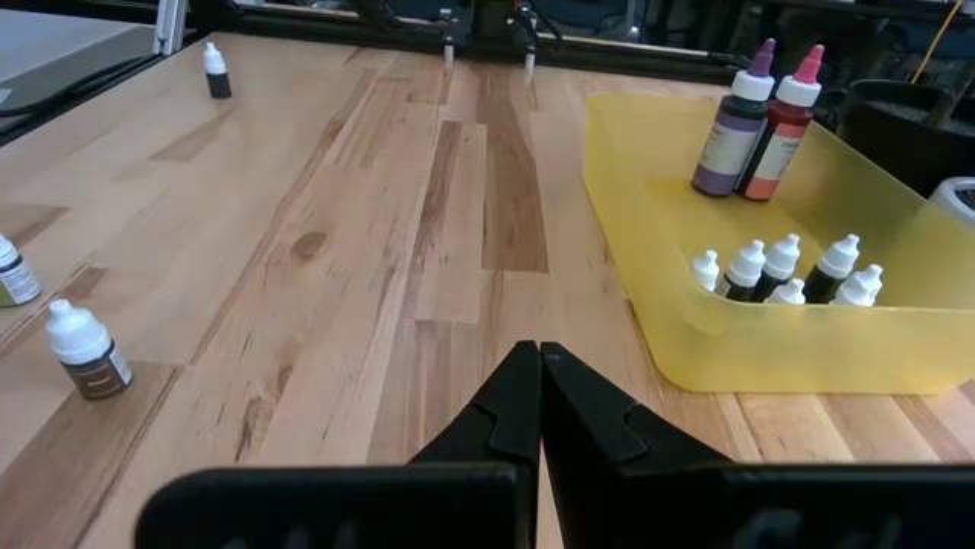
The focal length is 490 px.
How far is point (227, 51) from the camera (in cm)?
59.6
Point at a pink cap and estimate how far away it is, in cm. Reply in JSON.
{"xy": [808, 70], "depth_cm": 36.8}
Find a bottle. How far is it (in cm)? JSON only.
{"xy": [742, 112], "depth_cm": 37.2}
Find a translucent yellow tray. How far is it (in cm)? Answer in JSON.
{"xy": [725, 345], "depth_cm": 22.7}
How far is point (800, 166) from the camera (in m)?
0.40
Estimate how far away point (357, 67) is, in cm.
59.2
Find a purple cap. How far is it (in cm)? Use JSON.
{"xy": [759, 66], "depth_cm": 36.1}
